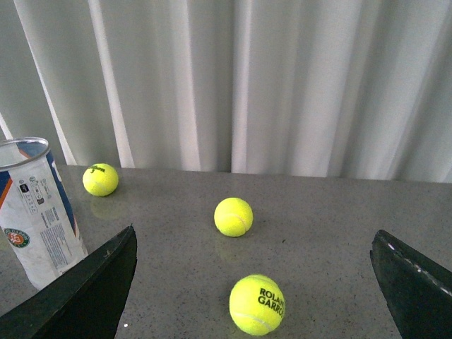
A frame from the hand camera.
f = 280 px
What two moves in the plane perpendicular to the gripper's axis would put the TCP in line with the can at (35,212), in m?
It's 0.225 m left and 0.128 m down in the gripper's frame.
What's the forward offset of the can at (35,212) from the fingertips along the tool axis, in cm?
17.5 cm ahead.
